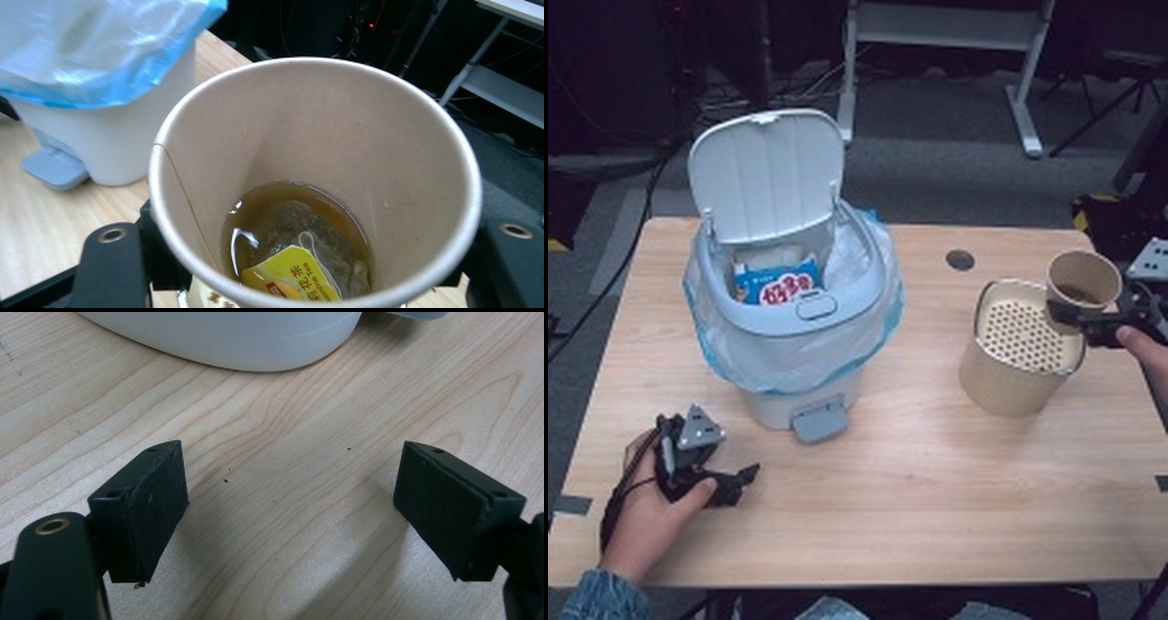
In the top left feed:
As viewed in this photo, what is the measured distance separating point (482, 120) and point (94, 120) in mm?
2255

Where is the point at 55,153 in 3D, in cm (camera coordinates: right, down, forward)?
(-25.7, -0.2, 33.0)

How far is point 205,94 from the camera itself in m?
0.087

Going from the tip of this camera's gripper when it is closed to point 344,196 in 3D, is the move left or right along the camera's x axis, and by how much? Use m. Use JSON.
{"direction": "right", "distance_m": 0.027}

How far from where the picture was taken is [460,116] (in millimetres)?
1892

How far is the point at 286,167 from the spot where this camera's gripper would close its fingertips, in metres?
0.030

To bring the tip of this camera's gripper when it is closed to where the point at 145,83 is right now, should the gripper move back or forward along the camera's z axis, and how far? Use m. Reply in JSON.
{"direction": "forward", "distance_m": 0.123}

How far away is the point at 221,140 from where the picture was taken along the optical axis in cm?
10.1

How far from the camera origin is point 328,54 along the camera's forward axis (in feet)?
5.729

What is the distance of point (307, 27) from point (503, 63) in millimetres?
1140

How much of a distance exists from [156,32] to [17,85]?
128mm

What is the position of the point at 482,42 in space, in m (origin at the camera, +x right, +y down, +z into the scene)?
(1.227, -0.646, 1.594)

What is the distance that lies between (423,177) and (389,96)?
0.090ft

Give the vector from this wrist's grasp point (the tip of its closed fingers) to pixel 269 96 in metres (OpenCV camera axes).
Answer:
(-0.010, -0.031, -0.005)

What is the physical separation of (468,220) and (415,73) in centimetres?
230.5

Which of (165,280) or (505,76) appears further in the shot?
(505,76)

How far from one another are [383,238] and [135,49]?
0.222m

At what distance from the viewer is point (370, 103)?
9.6 cm

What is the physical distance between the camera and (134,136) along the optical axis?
1.011 feet

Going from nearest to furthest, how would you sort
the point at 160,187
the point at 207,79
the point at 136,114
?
the point at 160,187
the point at 136,114
the point at 207,79

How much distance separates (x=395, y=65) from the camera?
6.920 ft

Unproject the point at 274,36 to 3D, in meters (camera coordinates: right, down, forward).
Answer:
(0.030, -0.755, 1.774)

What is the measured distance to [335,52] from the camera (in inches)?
72.19

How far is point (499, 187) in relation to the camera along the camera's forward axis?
1477 mm

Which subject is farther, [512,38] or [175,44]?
[512,38]

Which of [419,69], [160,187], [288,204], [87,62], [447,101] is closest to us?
[160,187]

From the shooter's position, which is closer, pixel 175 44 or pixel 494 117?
pixel 175 44
